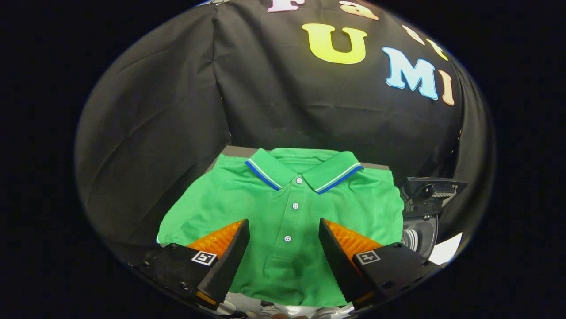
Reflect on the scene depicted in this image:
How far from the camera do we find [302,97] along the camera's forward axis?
25.61 inches

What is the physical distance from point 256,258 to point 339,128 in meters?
0.76

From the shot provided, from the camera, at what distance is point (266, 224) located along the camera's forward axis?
17.6 centimetres

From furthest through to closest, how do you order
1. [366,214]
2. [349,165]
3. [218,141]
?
[218,141], [349,165], [366,214]

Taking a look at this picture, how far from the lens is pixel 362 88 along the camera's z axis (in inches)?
21.45

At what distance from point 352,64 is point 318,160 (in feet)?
2.04

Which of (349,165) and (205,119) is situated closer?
(349,165)

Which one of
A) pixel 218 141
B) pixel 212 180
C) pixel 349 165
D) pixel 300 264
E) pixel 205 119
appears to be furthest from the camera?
pixel 218 141

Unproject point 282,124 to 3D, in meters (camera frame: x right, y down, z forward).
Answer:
(-0.027, -0.238, 0.776)

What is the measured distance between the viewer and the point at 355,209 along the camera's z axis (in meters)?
0.18

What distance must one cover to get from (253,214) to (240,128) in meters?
0.71

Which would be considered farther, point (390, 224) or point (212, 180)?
point (212, 180)

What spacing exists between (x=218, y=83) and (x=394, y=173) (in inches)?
51.59

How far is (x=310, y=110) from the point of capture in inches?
27.30

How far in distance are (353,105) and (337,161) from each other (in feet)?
1.90

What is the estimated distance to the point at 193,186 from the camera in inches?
9.34

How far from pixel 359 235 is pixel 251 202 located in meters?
0.16

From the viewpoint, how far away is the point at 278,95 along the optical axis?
65.5 cm

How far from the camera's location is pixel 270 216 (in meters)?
0.19

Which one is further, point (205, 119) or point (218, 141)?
point (218, 141)

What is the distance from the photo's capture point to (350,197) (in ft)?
0.65

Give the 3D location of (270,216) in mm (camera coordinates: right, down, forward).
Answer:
(-23, 89, 186)

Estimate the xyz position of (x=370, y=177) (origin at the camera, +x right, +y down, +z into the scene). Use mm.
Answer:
(141, 30, 210)
